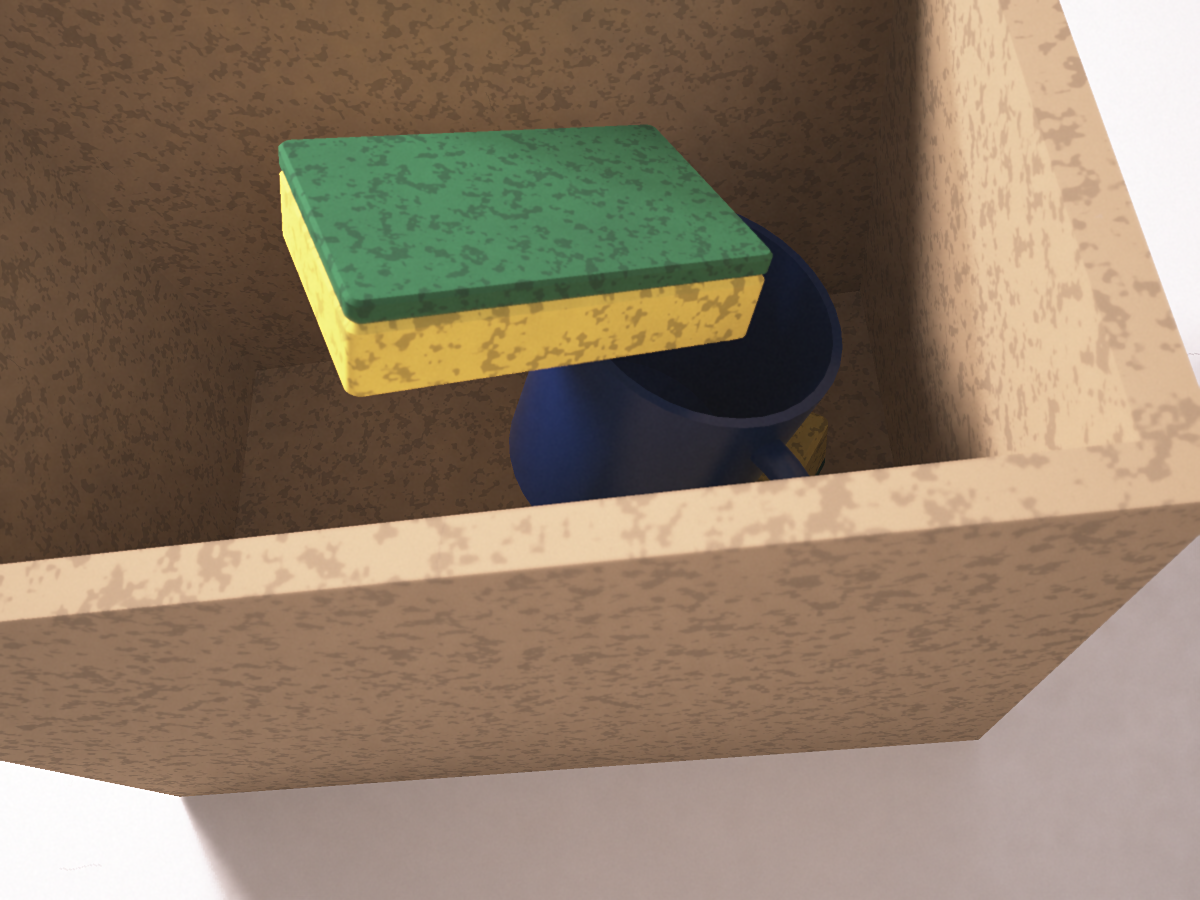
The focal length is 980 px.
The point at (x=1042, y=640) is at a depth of 217 millimetres.
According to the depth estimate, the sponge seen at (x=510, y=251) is 215 millimetres from the camera.
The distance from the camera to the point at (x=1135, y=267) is 163 millimetres.
